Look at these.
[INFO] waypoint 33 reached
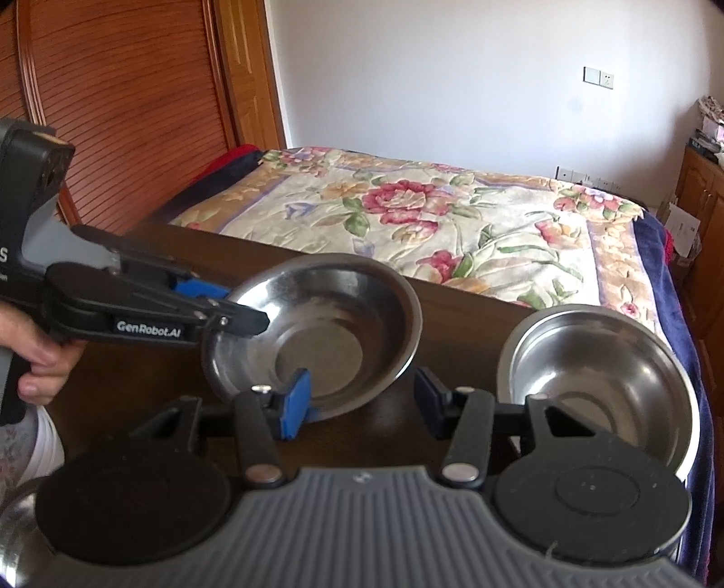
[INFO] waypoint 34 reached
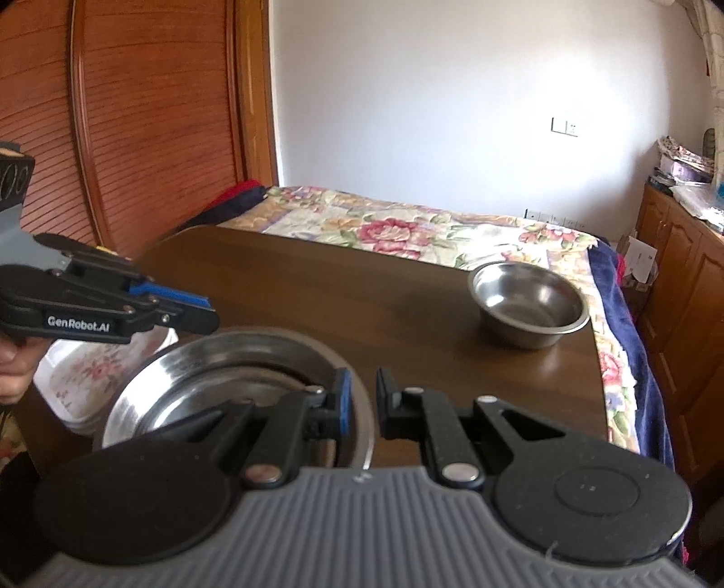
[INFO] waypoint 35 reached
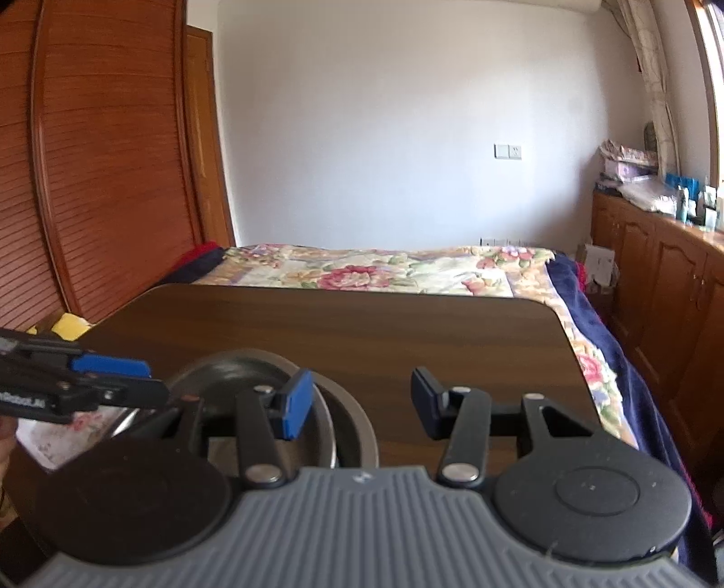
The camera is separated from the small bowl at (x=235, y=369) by 17.9 cm.
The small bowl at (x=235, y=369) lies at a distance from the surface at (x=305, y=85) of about 221.7 cm.
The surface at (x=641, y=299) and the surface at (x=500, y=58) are 154.2 cm apart.
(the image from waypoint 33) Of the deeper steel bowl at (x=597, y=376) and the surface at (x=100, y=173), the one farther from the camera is the surface at (x=100, y=173).
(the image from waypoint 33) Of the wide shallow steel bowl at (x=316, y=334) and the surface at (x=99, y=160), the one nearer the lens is the wide shallow steel bowl at (x=316, y=334).
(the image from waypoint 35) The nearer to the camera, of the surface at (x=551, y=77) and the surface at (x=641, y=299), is the surface at (x=641, y=299).
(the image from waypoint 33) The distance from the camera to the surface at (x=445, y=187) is 101.0 cm.
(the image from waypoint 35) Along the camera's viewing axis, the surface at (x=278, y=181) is 218.6 cm out.
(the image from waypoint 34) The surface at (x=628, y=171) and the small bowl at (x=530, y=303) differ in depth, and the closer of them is the small bowl at (x=530, y=303).
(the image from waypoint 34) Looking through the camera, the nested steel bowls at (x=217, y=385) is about 17.6 cm away.
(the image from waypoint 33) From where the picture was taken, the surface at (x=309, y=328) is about 20.2 cm away.
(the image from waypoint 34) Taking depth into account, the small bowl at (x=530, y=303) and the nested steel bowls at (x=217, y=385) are 32.2 cm apart.
